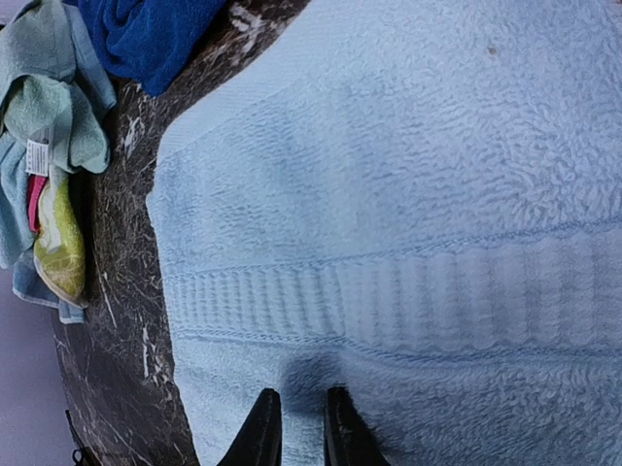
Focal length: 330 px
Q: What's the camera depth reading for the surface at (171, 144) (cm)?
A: 14.4 centimeters.
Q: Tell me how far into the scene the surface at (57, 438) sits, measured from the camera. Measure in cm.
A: 47.4 centimeters.
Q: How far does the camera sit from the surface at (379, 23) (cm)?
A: 6.9 centimeters.
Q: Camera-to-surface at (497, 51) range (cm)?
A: 5.5 centimeters.
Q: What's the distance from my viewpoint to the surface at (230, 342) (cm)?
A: 10.4 centimeters.
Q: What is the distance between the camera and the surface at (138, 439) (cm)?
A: 21.7 centimeters.
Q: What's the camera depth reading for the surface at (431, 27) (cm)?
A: 6.1 centimeters.
